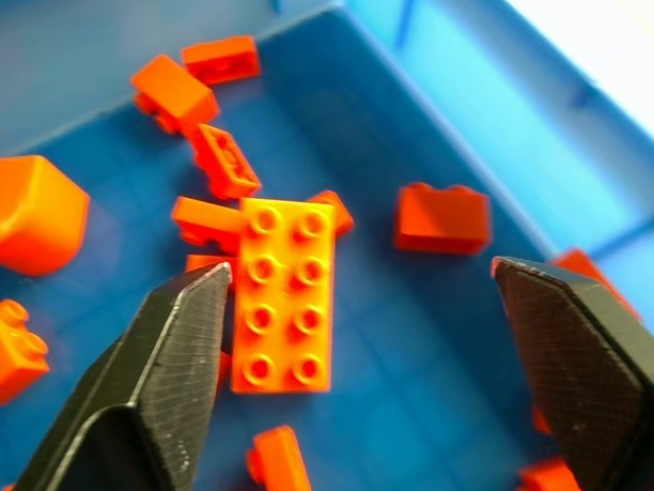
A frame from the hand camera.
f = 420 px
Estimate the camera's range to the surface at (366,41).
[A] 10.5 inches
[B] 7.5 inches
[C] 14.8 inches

B

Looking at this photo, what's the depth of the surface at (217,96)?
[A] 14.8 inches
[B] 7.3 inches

B

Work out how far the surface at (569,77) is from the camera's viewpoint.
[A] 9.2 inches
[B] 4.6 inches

B

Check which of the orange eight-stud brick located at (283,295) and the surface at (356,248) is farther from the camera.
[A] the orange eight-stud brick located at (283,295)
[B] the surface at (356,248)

B

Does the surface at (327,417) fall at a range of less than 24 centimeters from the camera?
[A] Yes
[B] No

A

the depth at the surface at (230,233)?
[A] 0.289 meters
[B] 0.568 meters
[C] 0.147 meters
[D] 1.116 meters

C

